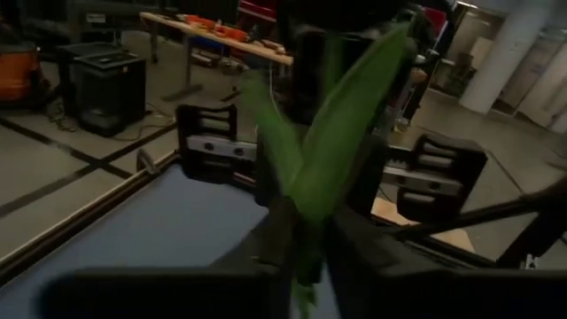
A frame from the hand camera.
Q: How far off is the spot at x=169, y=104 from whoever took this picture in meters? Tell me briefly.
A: Maybe 2.94 m.
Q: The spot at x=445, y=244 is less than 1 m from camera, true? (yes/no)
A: yes
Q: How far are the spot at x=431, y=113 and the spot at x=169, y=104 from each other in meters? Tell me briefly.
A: Roughly 3.92 m in a straight line.
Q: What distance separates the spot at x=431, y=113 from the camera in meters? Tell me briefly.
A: Estimated at 4.61 m.
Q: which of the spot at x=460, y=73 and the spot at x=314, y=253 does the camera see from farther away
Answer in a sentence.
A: The spot at x=460, y=73 is further.
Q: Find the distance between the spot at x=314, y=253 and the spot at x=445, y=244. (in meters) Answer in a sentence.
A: I'd say 0.64 m.
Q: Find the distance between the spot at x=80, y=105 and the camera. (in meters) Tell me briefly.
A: About 2.16 m.
